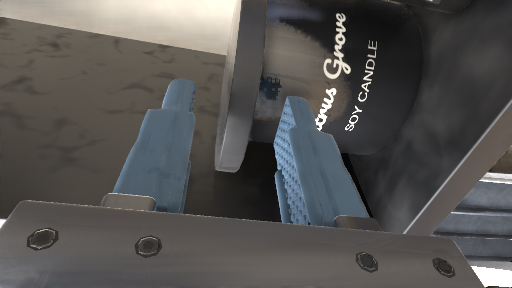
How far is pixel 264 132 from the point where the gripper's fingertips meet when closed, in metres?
0.043

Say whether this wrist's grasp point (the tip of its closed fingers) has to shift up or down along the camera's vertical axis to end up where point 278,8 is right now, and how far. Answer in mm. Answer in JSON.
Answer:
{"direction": "up", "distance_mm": 56}

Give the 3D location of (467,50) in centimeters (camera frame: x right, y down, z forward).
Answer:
(9.9, -4.4, 15.1)

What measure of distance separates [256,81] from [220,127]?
5.4cm

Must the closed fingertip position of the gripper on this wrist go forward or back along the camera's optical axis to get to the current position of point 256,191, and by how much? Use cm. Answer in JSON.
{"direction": "forward", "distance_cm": 5.4}

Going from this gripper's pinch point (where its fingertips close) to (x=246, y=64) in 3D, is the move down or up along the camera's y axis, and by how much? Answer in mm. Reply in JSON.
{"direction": "up", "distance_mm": 20}

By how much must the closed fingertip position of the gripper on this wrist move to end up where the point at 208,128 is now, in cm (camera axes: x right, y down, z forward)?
(-2.8, 0.2, 9.5)

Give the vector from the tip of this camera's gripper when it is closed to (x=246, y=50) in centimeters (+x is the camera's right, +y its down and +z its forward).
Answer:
(0.5, -2.6, -1.6)

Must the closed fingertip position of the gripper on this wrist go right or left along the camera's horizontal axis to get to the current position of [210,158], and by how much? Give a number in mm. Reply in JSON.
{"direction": "left", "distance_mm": 23}

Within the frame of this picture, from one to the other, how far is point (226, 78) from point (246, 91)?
0.053 m

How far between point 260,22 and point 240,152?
0.060m

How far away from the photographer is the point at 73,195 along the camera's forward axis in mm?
177

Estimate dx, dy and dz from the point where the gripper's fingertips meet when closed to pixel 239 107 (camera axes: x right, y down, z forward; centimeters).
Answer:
(0.2, -0.2, -1.2)

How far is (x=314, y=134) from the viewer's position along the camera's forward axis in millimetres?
122

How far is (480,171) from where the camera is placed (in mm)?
150

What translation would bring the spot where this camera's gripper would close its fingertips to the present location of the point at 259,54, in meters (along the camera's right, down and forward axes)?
(0.010, -0.024, -0.015)

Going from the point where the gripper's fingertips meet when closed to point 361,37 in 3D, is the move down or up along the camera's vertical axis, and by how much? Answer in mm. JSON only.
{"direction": "up", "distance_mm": 43}

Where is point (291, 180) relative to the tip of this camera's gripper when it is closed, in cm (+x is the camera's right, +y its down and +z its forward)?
(2.2, 2.8, -3.1)

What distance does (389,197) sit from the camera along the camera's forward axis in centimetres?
19.7

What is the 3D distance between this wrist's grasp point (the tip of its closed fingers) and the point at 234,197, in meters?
0.067
